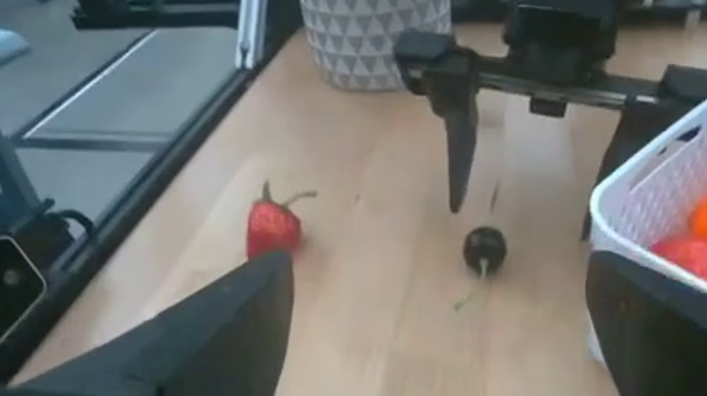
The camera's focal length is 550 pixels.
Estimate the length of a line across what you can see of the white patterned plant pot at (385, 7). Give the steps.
Real size: about 12.5 cm
Edges: (303, 14), (449, 2)
Size in the image = sqrt((449 - 303)^2 + (14 - 2)^2) = 146 px
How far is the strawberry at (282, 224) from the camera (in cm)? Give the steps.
Real size: about 3.0 cm
Edges: (251, 214), (300, 231)
Size in the image = sqrt((300 - 251)^2 + (231 - 214)^2) = 52 px
Depth = focal length * real size / size in the image = 550 * 3.0 / 52 = 31.7 cm
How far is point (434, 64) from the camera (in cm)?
30.8
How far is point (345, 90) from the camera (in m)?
0.49
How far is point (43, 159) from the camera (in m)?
2.21
